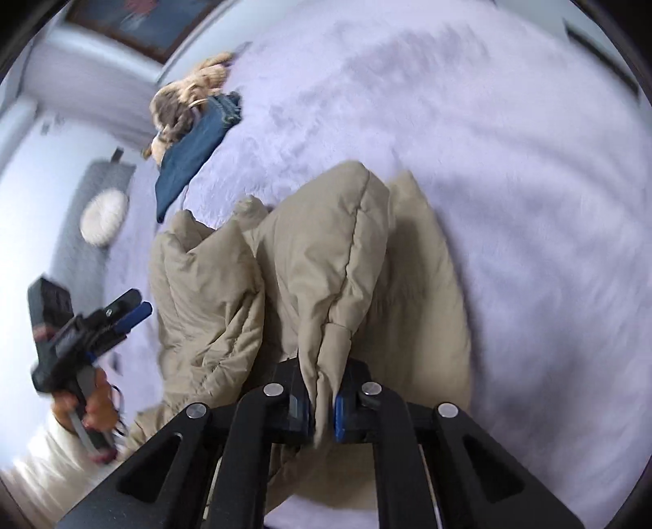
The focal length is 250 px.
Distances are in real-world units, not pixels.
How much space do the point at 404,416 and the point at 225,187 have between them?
0.494 metres

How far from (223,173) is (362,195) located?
470 mm

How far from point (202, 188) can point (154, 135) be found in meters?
2.018

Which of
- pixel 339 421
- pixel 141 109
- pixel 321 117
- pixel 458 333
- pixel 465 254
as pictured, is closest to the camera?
pixel 339 421

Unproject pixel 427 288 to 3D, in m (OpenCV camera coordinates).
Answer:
(0.076, 0.008, 0.163)

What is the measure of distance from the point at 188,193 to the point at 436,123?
63.0 centimetres

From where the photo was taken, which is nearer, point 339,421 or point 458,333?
point 339,421

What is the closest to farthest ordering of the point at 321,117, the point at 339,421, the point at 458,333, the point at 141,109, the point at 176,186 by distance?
the point at 339,421, the point at 458,333, the point at 321,117, the point at 176,186, the point at 141,109

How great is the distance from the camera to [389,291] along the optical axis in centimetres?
16.9

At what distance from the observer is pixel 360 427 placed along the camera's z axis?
0.067m

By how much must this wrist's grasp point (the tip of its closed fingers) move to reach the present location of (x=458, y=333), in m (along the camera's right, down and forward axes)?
(0.091, 0.001, 0.016)

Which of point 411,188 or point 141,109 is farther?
point 141,109

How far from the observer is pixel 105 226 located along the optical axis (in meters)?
1.037

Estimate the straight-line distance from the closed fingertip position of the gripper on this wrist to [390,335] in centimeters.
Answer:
5.7

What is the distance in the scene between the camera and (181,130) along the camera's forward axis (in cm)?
67.6

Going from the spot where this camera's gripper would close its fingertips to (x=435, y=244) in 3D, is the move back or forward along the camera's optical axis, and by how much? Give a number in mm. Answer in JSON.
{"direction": "forward", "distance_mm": 39}

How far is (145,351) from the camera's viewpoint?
56.7cm

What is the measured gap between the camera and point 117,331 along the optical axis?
221mm

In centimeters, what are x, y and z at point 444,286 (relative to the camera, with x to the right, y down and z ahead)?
(8.7, 0.6, 15.8)

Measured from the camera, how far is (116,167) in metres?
1.325

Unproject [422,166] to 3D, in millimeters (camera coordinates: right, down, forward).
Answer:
(103, -111, 216)

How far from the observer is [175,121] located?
2.209 feet

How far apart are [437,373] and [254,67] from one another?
39.12 inches

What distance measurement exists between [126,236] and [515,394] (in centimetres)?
155.5

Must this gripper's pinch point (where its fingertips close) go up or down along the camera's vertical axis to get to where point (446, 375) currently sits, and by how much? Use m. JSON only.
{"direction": "down", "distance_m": 0.028}

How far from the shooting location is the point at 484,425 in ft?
0.435

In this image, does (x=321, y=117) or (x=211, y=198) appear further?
(x=211, y=198)
